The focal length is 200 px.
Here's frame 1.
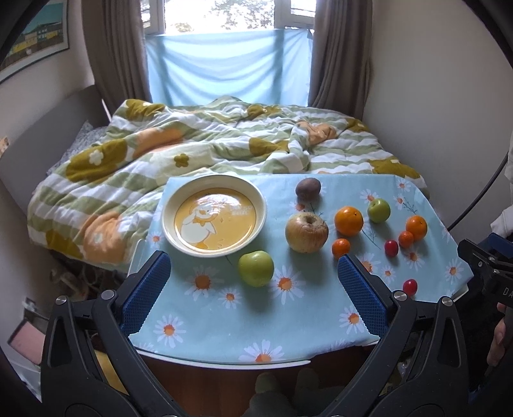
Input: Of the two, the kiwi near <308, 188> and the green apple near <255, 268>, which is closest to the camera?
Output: the green apple
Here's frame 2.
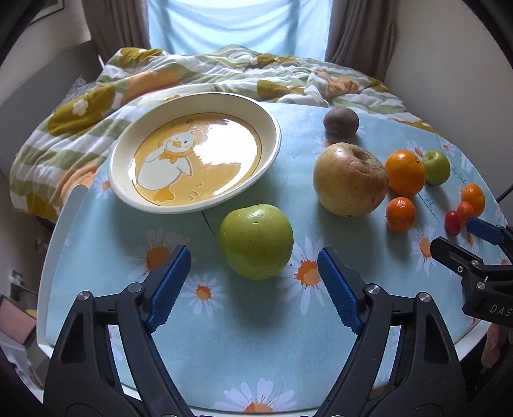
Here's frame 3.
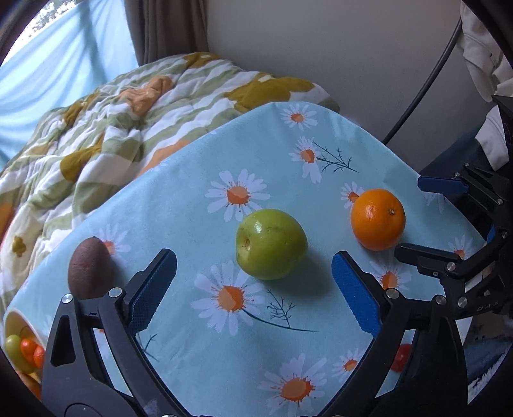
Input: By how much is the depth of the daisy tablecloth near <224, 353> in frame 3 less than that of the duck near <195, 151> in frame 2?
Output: 10.6cm
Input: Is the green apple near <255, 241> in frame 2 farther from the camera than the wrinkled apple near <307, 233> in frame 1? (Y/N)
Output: N
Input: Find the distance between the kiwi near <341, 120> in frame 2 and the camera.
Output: 23.6cm
